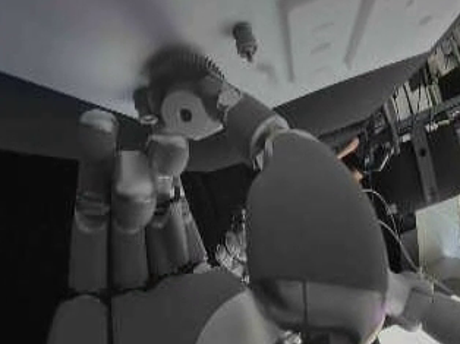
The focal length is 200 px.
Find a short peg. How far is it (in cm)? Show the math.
Location: (245, 35)
Edge pixels: (239, 22), (251, 62)
Apparent size = √((251 - 239)² + (62 - 22)²) = 42 px
Physical size ≈ 2.3 cm
Distance from the camera = focal length · physical size / apparent size = 200 · 2.3 / 42 = 11.0 cm
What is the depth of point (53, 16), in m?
0.071
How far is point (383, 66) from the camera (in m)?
0.196
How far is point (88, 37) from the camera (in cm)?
9.2
